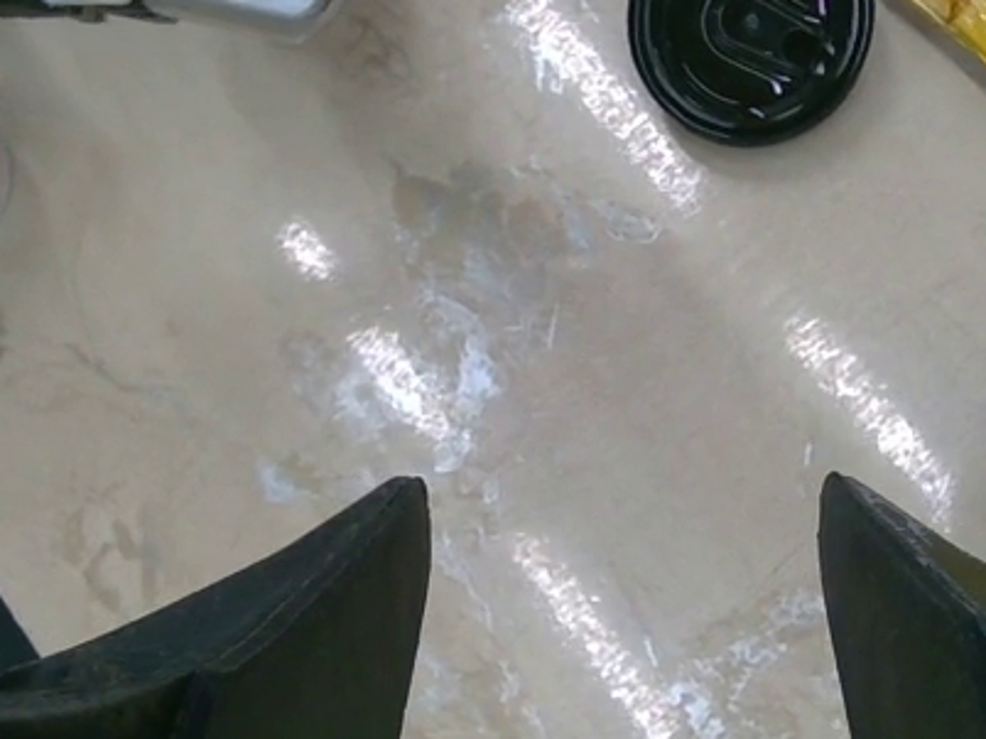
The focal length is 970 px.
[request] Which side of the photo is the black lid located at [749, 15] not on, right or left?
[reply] left
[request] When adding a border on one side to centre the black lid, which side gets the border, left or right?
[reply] right
